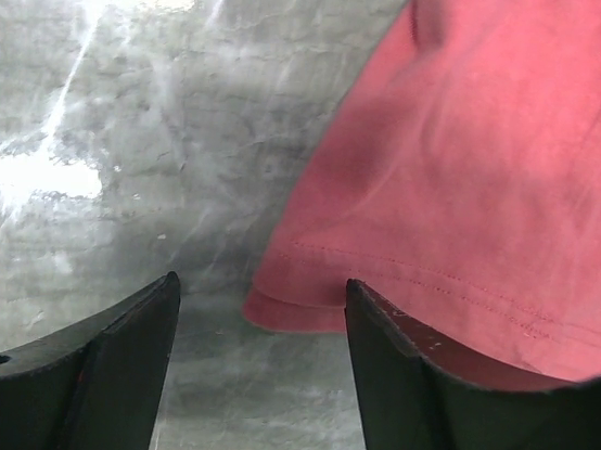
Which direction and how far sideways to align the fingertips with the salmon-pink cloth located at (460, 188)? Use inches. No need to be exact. 3 in right
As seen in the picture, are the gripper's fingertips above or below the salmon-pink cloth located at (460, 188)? below
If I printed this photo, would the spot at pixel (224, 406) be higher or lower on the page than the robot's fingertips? lower
